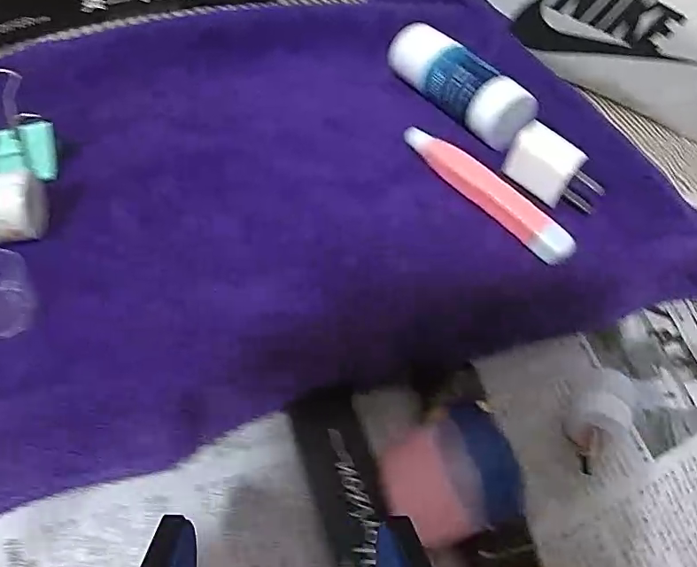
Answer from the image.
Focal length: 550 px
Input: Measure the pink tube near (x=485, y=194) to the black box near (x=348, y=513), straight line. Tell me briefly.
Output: Around 14.7 cm, point to point.
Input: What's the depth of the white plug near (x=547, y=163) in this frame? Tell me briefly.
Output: Somewhere near 23.1 cm.
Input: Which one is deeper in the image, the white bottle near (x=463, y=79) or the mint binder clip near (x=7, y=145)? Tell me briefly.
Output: The white bottle, by depth.
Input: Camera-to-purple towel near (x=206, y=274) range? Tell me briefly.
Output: 18.7 cm, roughly.
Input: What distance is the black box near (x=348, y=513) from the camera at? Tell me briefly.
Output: It's 13.7 cm away.
